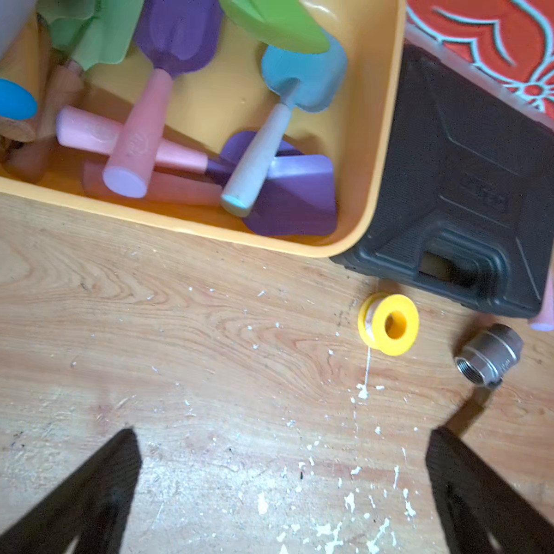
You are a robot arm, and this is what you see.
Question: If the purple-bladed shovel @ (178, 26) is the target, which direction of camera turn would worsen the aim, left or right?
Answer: Right.

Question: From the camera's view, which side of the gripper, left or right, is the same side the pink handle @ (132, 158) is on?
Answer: Left.

